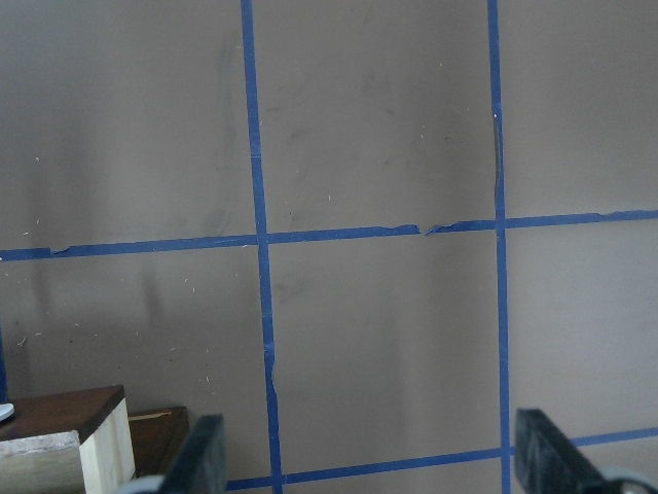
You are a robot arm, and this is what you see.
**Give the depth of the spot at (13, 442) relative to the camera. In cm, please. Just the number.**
29.0

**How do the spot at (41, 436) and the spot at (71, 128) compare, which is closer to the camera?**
spot at (41, 436)

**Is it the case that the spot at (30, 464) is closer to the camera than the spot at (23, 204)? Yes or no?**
Yes.

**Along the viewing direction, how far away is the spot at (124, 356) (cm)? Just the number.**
44.8

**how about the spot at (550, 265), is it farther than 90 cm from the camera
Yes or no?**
No.

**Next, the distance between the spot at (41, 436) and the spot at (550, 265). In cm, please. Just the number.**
46.5

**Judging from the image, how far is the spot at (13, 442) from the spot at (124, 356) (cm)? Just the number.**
15.9

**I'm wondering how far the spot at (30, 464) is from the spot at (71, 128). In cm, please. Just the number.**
27.9

